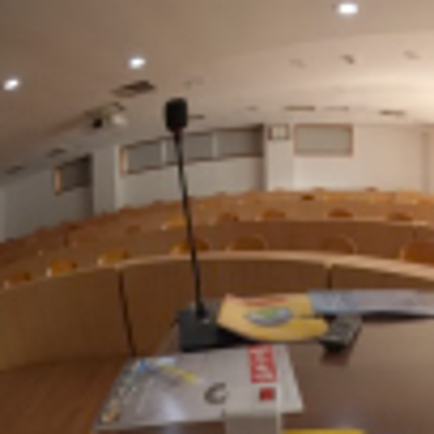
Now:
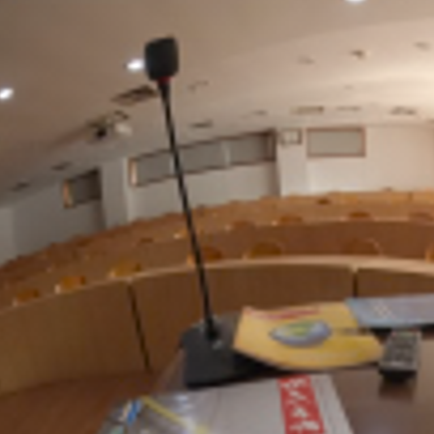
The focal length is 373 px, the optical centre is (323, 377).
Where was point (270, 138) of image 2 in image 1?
[259, 132]
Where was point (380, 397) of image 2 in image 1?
[321, 362]
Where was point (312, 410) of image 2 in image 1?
[270, 367]
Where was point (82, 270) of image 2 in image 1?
[72, 255]
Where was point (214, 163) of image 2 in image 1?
[204, 155]
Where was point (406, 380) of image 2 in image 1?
[341, 351]
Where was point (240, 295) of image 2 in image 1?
[222, 284]
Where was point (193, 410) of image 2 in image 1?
[186, 365]
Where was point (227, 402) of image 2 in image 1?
[211, 360]
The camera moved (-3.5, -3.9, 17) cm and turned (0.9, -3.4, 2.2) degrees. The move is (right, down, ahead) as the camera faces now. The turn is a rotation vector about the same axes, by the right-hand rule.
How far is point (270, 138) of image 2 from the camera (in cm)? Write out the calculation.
Match in image 1: (259, 132)
Lens distortion: too large to triangulate
Estimated depth ≈ 578.5 cm
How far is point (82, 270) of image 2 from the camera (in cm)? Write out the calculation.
Match in image 1: (72, 255)
Lens distortion: too large to triangulate
Estimated depth ≈ 353.1 cm
